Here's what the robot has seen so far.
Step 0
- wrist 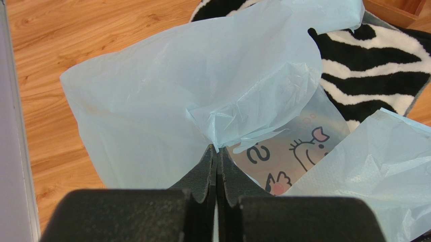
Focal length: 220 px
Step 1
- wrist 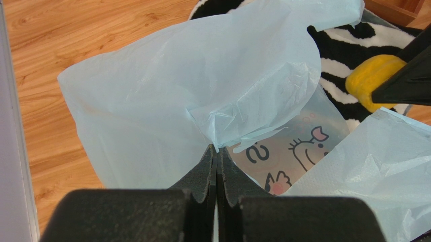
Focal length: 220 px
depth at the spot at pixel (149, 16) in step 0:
42.0 cm
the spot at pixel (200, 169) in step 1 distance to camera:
10.1 cm
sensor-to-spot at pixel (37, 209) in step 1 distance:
36.8 cm
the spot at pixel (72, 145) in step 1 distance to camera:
38.4 cm
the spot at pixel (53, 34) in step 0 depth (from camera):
42.9 cm
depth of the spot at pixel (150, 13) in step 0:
42.1 cm
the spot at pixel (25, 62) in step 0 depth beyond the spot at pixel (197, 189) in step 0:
34.5 cm
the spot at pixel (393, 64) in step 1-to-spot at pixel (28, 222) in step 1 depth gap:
17.8 cm
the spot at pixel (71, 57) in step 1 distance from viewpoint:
41.3 cm
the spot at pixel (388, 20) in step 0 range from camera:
35.1 cm
